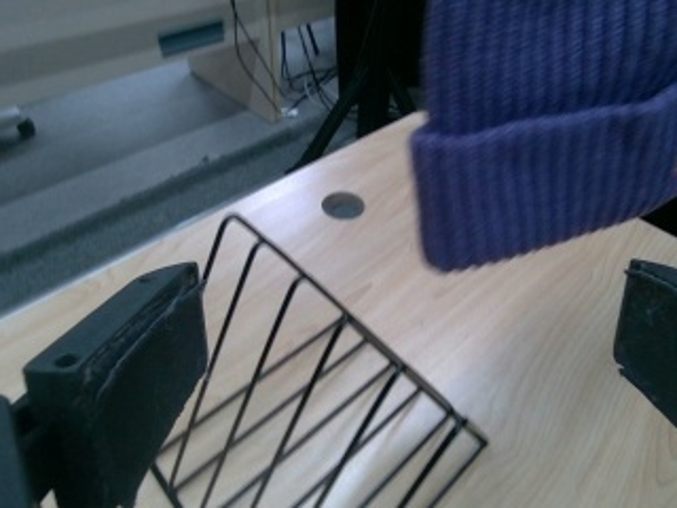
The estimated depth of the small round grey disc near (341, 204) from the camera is 527 mm.
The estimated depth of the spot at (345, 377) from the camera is 373 mm.
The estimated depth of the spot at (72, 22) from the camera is 1109 mm.
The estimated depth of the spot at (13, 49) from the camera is 1062 mm.
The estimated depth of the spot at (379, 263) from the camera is 464 mm.
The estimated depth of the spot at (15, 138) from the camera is 1567 mm.
